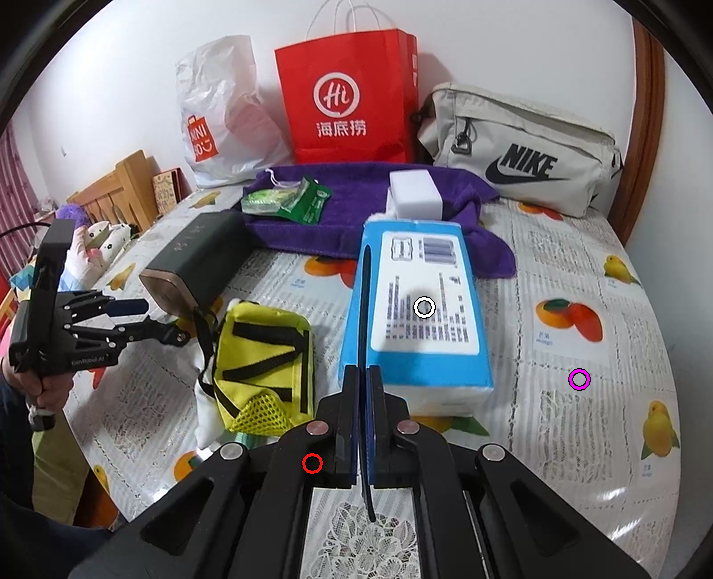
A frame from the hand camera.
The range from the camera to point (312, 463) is 6.8 centimeters.
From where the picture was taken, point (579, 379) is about 17.7 centimeters away.
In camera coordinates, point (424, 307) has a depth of 17.1 centimeters.
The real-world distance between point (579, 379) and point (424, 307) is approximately 16.4 centimeters.
